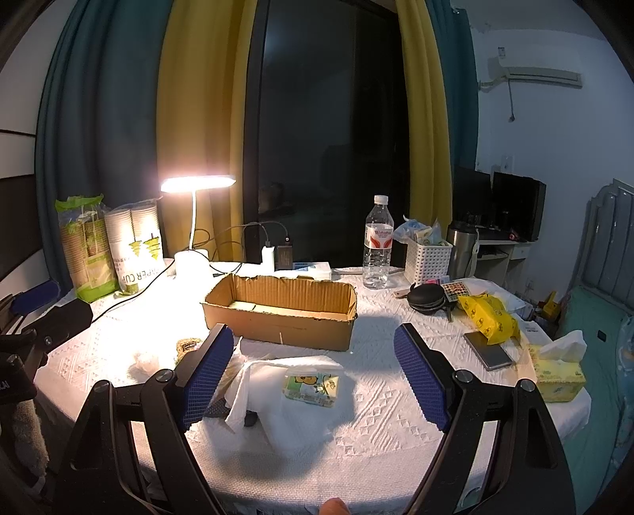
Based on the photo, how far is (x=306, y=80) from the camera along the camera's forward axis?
850 millimetres

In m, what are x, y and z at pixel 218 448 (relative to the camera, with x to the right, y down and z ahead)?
(-0.109, 0.217, 0.202)

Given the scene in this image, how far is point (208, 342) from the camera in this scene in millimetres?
95

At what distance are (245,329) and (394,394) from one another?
0.258 metres

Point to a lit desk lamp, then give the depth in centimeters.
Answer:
[196,184], 43.1 centimeters

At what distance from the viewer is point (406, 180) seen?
1069mm

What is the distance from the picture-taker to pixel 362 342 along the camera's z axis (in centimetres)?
40.3

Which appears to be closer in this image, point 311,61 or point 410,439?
point 410,439

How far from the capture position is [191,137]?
0.597 m

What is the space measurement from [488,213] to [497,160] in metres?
0.492

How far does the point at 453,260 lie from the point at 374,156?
66.4 cm

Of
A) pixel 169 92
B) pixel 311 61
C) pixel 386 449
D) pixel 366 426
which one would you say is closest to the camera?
pixel 386 449

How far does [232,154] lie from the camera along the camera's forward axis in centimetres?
67.7

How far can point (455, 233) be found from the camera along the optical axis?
574 millimetres

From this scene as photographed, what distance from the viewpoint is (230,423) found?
0.689 ft

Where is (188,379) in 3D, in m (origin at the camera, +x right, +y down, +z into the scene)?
(-0.045, 0.043, 0.071)

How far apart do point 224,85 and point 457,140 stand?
144.9cm

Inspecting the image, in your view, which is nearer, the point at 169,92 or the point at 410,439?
the point at 410,439
